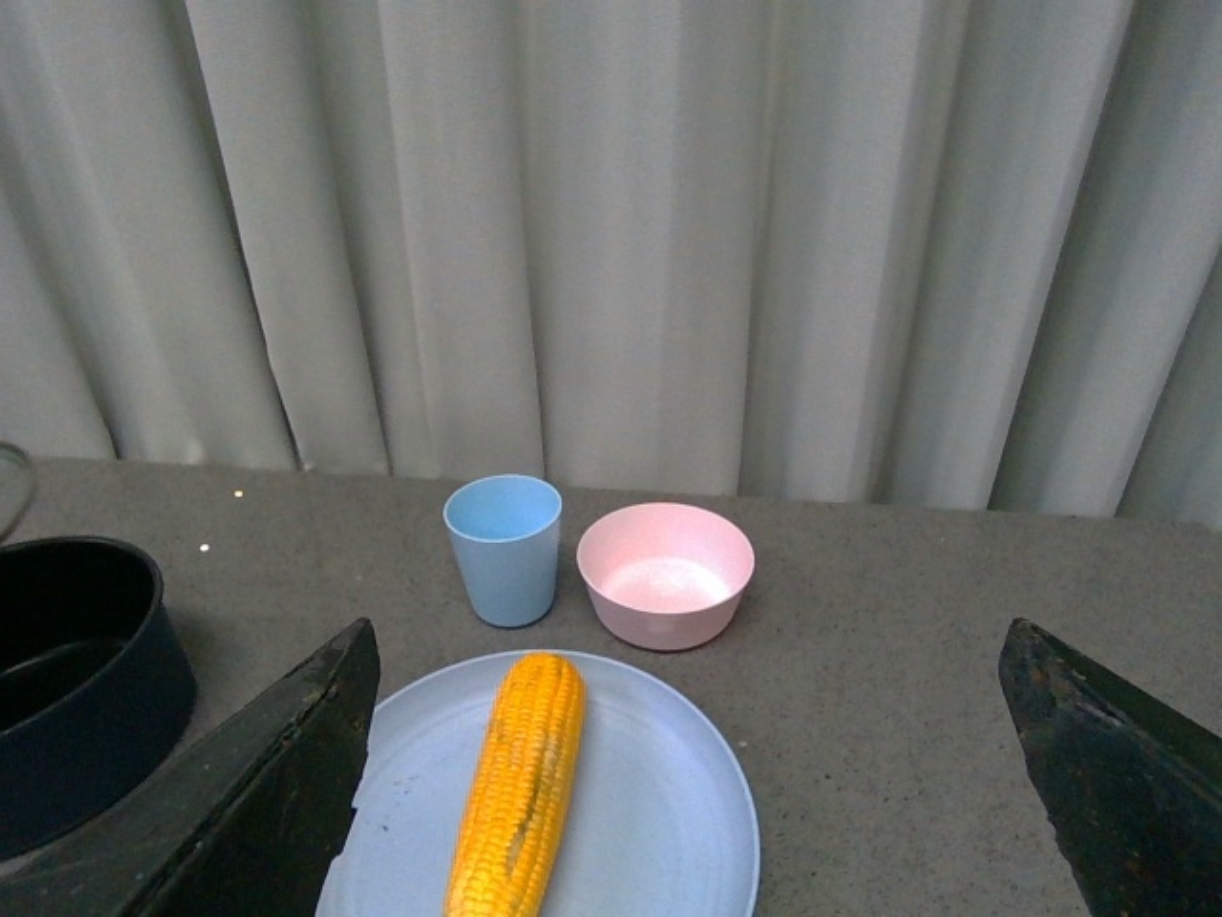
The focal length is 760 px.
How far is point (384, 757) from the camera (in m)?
0.41
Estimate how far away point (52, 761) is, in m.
0.37
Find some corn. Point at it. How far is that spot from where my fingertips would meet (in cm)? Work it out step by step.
Where the fingertips would meet: at (671, 638), depth ~ 10.0 cm
Corn: at (510, 830), depth ~ 33.3 cm
Ahead = object depth - fingertip depth = 33.3 - 10.0 = 23.3 cm
Right of the fingertips ~ -5.2 cm
Down from the fingertips ~ 13.7 cm
Total distance = sqrt(ahead**2 + right**2 + down**2) = sqrt(23.3**2 + (-5.2)**2 + 13.7**2) = 27.5 cm
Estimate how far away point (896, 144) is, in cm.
50.6
